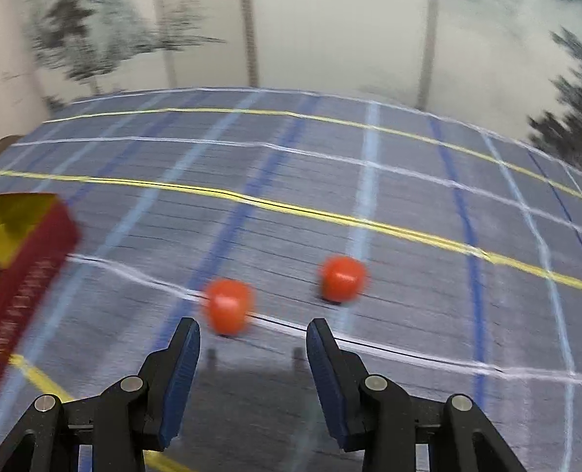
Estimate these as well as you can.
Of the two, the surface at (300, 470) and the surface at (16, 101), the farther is the surface at (16, 101).
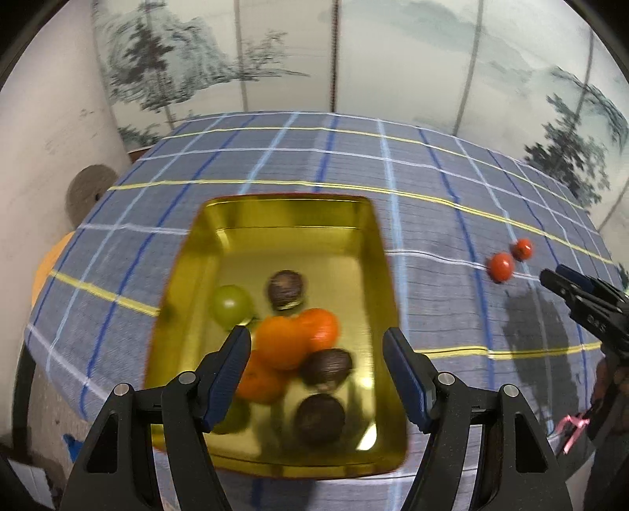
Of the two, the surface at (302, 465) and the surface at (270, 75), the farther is the surface at (270, 75).
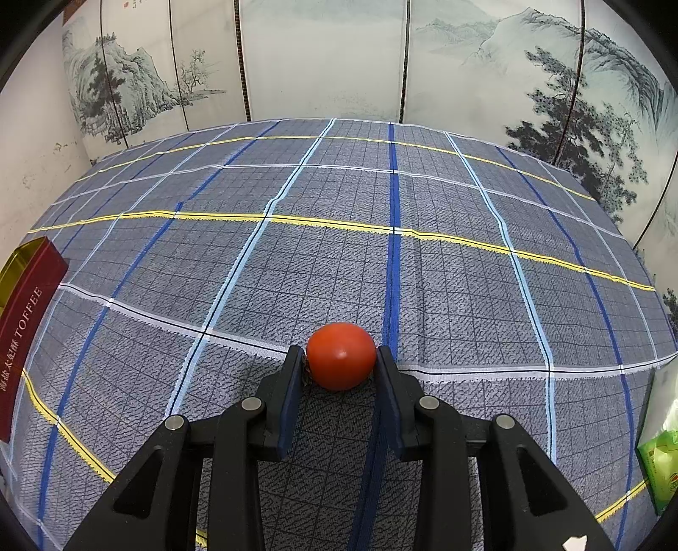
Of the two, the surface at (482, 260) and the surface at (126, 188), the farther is the surface at (126, 188).
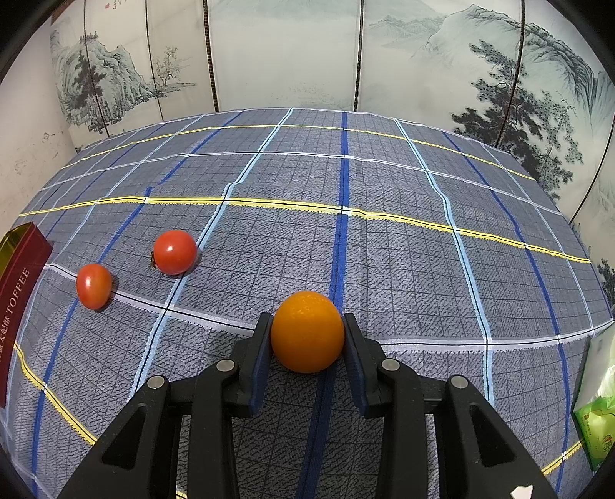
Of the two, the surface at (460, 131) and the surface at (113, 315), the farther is the surface at (460, 131).
